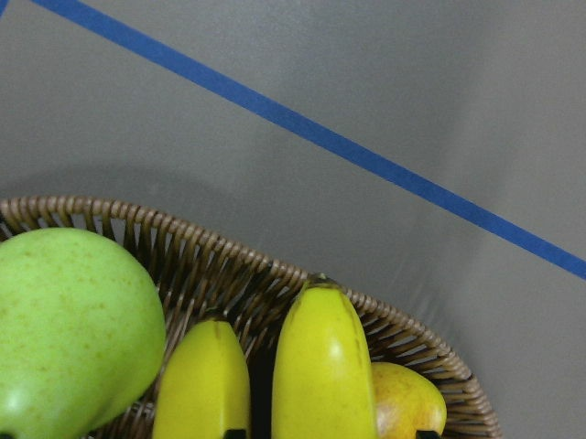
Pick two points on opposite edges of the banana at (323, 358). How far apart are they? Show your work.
True span ≈ 3.2 cm
Opposite edges: (276, 358), (369, 358)
Span in the image = 369 - 276 = 93 px
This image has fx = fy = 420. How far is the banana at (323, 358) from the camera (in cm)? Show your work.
Distance from the camera = focal length · true span / span in the image = 420 · 3.2 / 93 = 14.5 cm
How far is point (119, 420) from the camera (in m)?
0.20
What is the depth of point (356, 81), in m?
0.22
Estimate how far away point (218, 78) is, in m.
0.21
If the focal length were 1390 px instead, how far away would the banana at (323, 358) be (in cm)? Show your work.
Distance from the camera = focal length · true span / span in the image = 1390 · 3.2 / 93 = 47.8 cm
